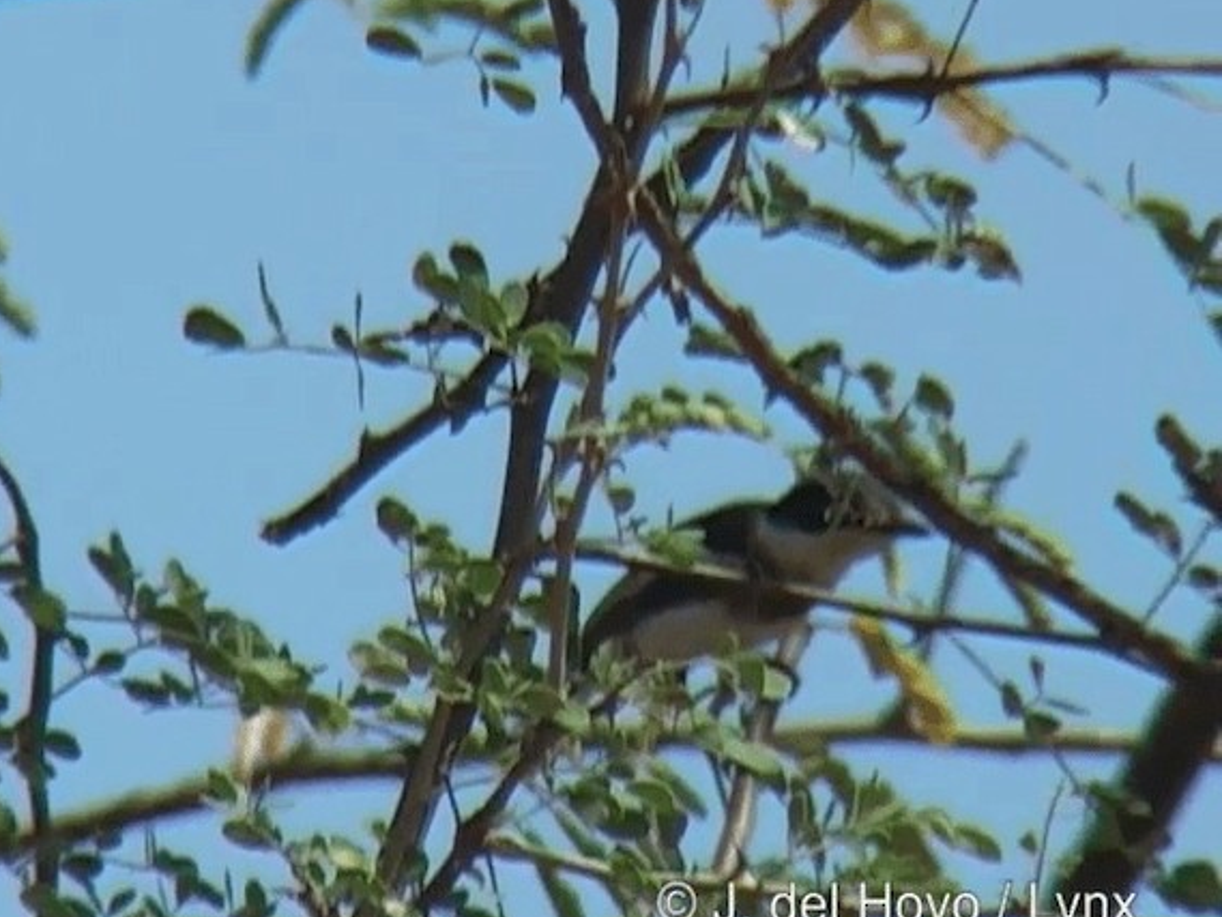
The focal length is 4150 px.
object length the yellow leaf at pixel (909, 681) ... 0.04m
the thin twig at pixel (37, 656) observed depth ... 1.01m
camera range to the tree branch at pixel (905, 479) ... 1.03m
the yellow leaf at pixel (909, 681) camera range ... 1.18m
